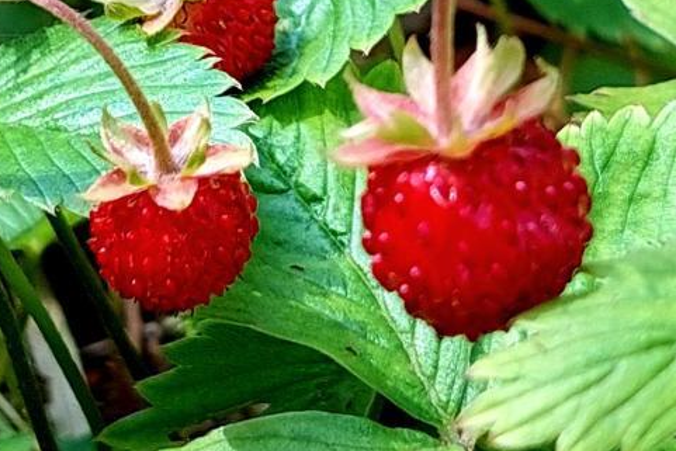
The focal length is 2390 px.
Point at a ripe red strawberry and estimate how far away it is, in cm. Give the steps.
Position in the image: (470, 190)
Edge pixels: (413, 41), (495, 328)
Size in pixels = sqrt((495 - 413)**2 + (328 - 41)**2) = 298 px
True size ~ 1.6 cm
Depth = focal length * true size / size in pixels = 2390 * 1.6 / 298 = 12.8 cm
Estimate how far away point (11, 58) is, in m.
0.158
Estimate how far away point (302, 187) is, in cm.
15.8
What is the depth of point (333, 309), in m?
0.150
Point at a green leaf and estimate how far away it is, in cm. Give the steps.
Position in the image: (333, 266)
Edge pixels: (260, 120), (418, 417)
Size in pixels = sqrt((418 - 260)**2 + (417 - 120)**2) = 336 px
True size ~ 2.1 cm
Depth = focal length * true size / size in pixels = 2390 * 2.1 / 336 = 14.9 cm
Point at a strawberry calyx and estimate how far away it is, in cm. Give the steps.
Position in the image: (470, 106)
Edge pixels: (335, 153), (554, 69)
Size in pixels = sqrt((554 - 335)**2 + (153 - 69)**2) = 235 px
True size ~ 1.3 cm
Depth = focal length * true size / size in pixels = 2390 * 1.3 / 235 = 13.2 cm
